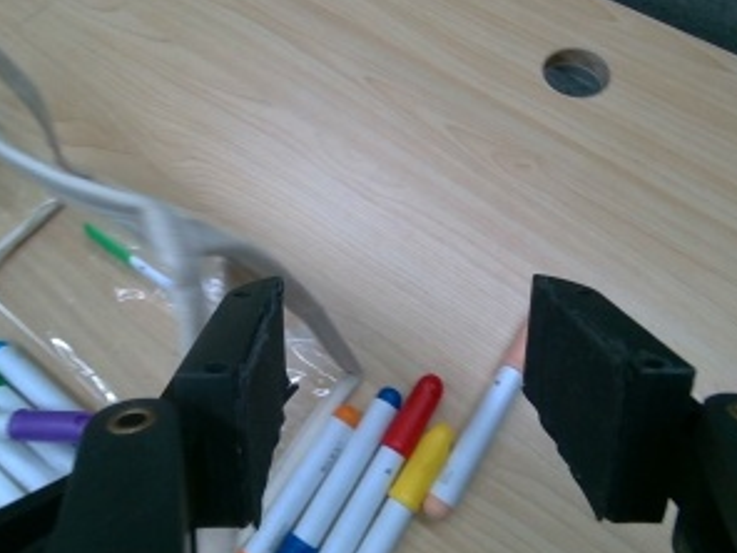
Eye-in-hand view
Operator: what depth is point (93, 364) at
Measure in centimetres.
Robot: It's 31.9 cm away.
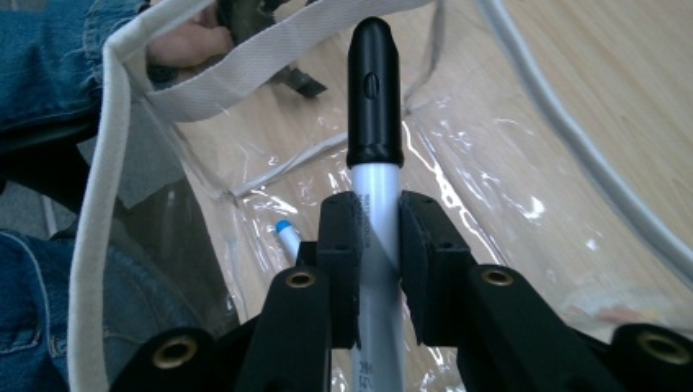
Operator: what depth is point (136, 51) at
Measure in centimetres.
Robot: It's 14.1 cm away.
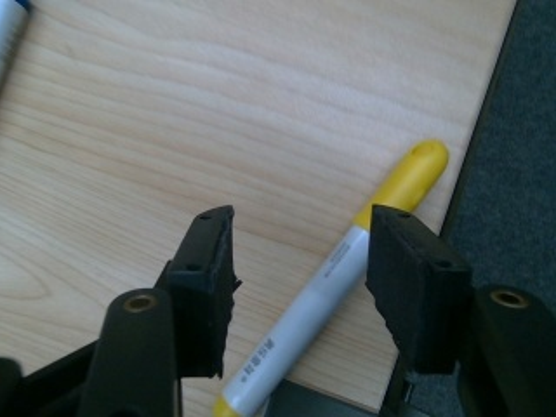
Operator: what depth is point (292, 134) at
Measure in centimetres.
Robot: It's 16.5 cm away.
